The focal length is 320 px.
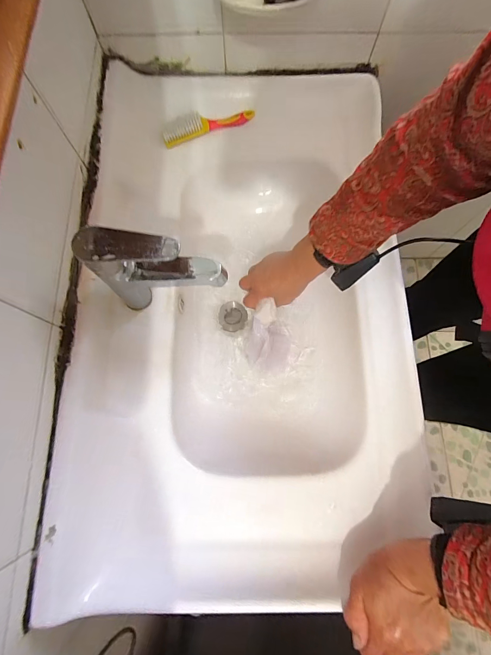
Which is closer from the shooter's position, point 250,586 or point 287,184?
point 250,586

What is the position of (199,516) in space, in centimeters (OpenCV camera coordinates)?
(-6.3, 25.5, 42.7)

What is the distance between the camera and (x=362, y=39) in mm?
521

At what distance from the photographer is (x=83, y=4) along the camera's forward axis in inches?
17.98

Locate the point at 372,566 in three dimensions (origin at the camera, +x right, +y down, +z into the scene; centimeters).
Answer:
(14.1, 26.6, 35.2)

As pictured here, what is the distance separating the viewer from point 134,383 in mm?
472

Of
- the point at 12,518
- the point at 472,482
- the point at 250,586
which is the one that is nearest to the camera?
the point at 12,518

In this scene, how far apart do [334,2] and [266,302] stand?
1.472 ft

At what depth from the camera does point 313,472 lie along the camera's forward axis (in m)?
0.453

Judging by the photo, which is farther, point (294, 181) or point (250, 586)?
point (294, 181)

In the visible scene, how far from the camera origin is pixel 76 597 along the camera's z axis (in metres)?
0.350

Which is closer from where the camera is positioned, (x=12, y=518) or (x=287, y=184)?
(x=12, y=518)

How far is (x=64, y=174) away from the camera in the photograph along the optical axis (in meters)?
0.448

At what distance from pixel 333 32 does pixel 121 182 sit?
0.418 m

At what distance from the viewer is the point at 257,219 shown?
61.7 centimetres

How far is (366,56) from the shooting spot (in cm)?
54.6

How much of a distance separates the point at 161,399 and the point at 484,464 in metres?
1.106

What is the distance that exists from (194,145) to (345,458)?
22.78 inches

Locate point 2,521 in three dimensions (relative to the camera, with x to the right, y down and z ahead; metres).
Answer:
(-0.242, 0.193, 0.315)

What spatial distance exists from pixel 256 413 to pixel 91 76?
59.8cm

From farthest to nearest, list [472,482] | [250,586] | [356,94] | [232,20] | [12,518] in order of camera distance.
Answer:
[472,482], [356,94], [232,20], [250,586], [12,518]

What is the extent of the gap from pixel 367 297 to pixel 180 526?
0.419 m

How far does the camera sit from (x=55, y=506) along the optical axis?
0.369 m
